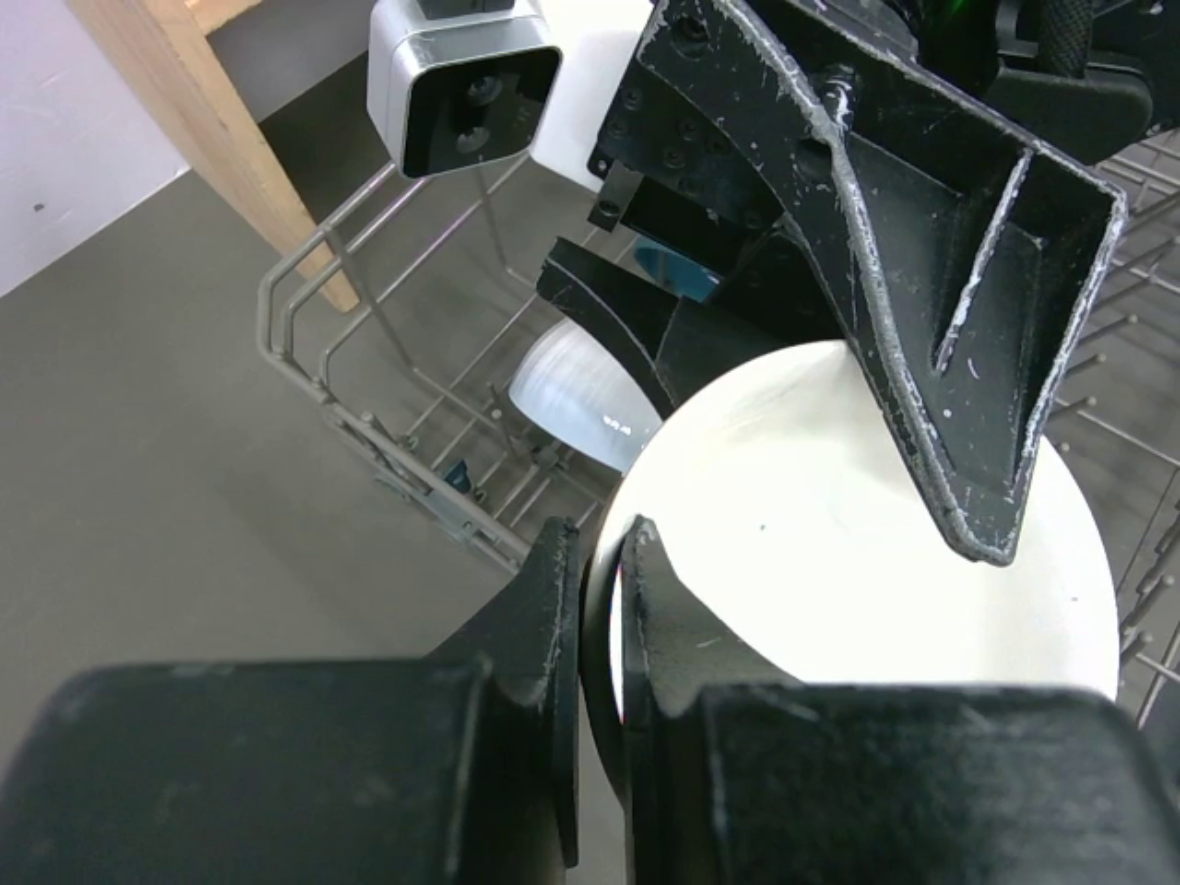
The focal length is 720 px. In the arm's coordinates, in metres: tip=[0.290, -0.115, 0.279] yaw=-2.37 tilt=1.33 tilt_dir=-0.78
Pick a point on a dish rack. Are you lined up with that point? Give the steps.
Dish rack: pixel (465, 456)
Going straight down, the gripper lands at: (643, 694)
Gap right in the image ≈ -0.104 m
Gap up in the image ≈ 0.138 m
Image right, in the arm's axes = (cos(yaw), sin(yaw)) = (cos(-2.37), sin(-2.37)) = (-0.717, -0.697)
Image up, in the arm's axes = (-sin(yaw), cos(yaw)) = (0.697, -0.717)
Move = gap right × image right + gap up × image up = -0.104 × (-0.717, -0.697) + 0.138 × (0.697, -0.717) = (0.171, -0.026) m
Target = tip + move = (0.290, -0.115) + (0.171, -0.026) = (0.461, -0.141) m
Distance to move = √(0.171² + (-0.026)²) = 0.173 m
Lined up (within 0.02 m)? 0.173 ≥ 0.02, so no
